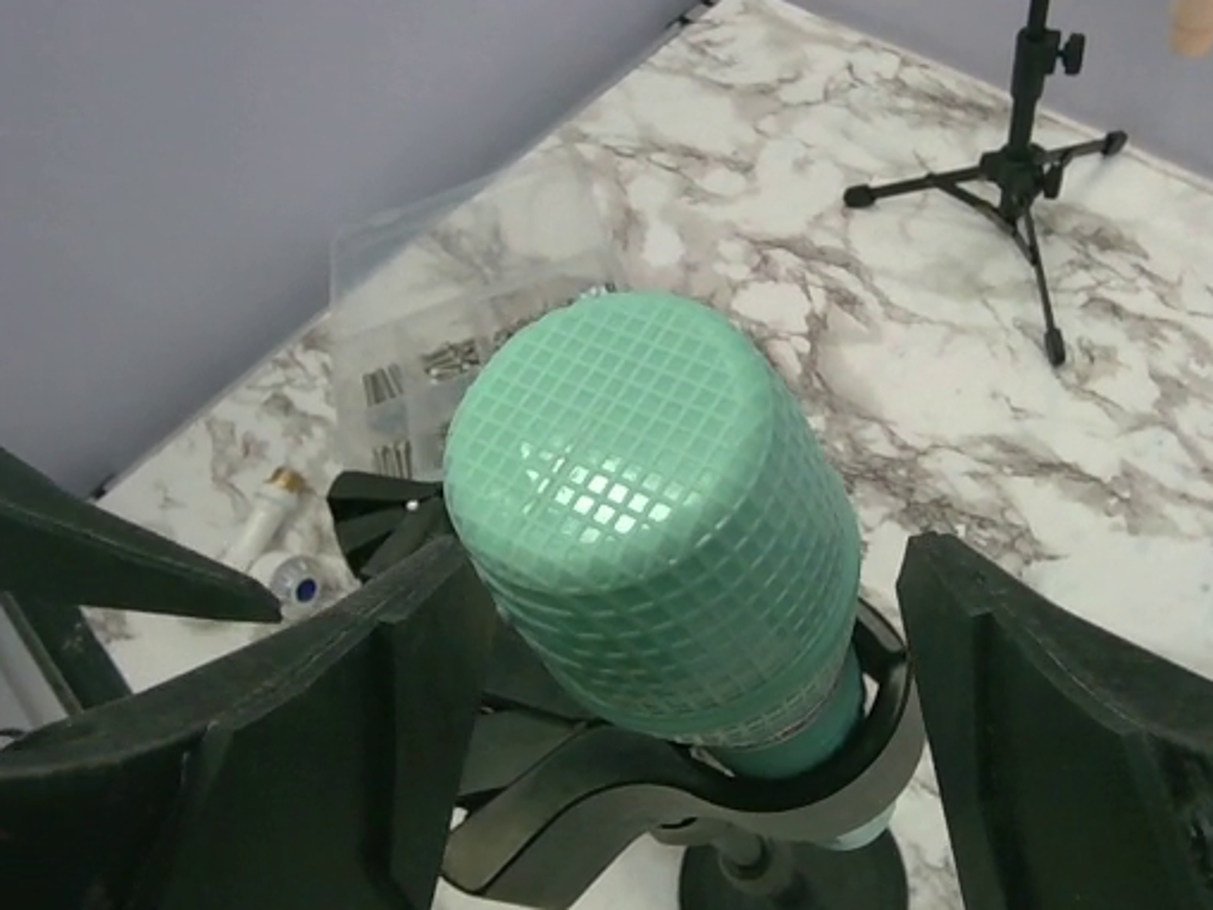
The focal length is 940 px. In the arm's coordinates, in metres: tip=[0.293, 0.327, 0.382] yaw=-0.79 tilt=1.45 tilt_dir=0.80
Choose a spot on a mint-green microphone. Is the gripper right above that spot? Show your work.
Mint-green microphone: pixel (651, 515)
Spot straight below the gripper: (697, 555)
Offset right in the image ≈ 0.006 m (measured parallel to the ground, though from here the point appears left of the landing spot)
Offset up in the image ≈ -0.025 m (measured parallel to the ground, though from here the point appears above the landing spot)
Image right, in the arm's axes = (cos(yaw), sin(yaw)) = (cos(-0.79), sin(-0.79)) = (0.704, -0.710)
Image up, in the arm's axes = (-sin(yaw), cos(yaw)) = (0.710, 0.704)
Move = offset right × image right + offset up × image up = 0.006 × (0.704, -0.710) + (-0.025) × (0.710, 0.704) = (-0.014, -0.022) m
New position = tip + move = (0.293, 0.327) + (-0.014, -0.022) = (0.279, 0.305) m
Distance to move = √((-0.014)² + (-0.022)²) = 0.026 m
Lined up (within 0.02 m)? 0.026 ≥ 0.02, so no
